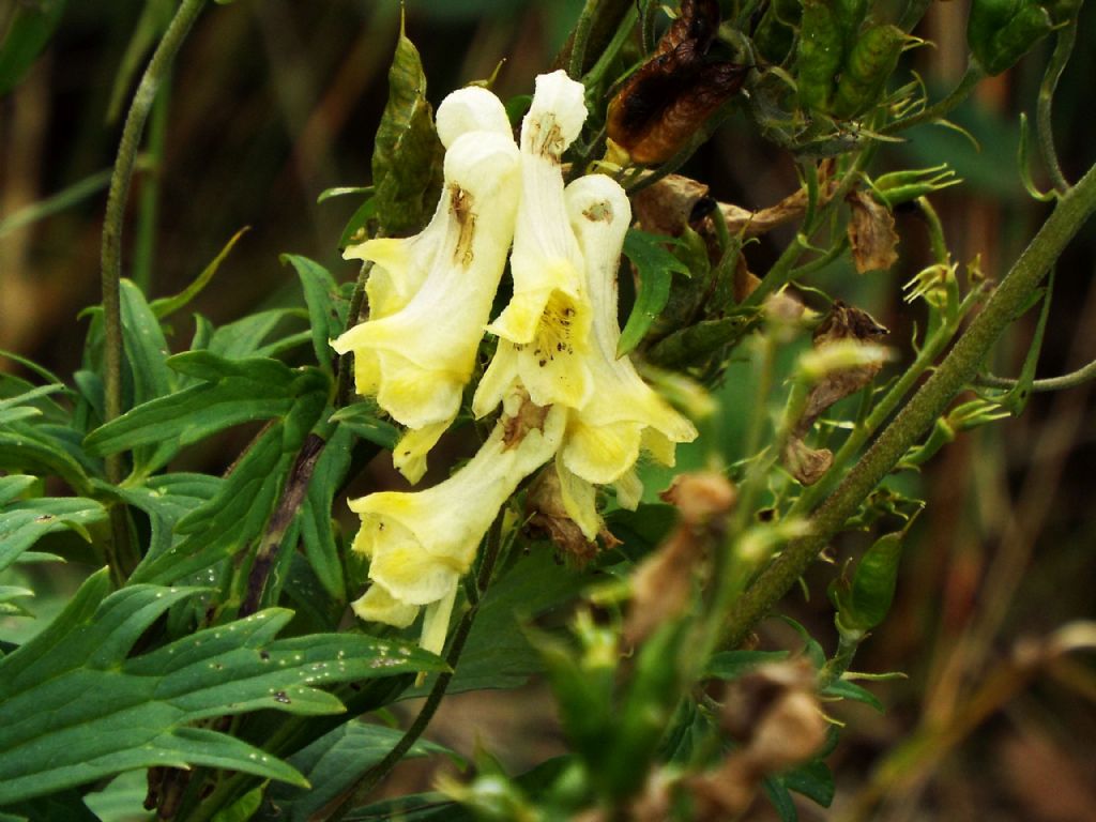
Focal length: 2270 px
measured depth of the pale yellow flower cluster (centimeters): 14.3
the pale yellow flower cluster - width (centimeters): 2.3
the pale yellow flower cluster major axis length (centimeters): 3.8
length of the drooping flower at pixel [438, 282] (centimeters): 2.5
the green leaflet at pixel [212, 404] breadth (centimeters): 0.6
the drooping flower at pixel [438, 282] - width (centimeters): 1.0
